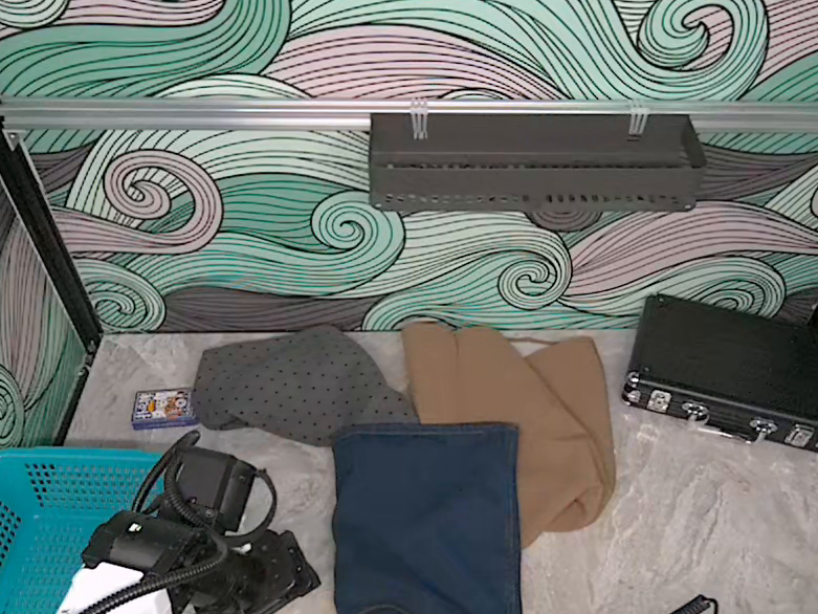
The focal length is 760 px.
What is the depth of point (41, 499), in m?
1.001
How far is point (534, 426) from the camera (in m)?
1.075
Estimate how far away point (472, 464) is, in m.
1.021
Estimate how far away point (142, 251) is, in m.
1.170
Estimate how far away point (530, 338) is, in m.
1.236
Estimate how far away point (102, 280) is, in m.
1.200
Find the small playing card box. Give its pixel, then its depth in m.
(150, 409), 1.115 m
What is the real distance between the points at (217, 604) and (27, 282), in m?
0.670
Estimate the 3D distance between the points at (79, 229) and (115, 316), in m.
0.173
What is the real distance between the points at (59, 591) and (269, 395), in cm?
36.6
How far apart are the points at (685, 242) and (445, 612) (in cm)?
66.4
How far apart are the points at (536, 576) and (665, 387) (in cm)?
33.9
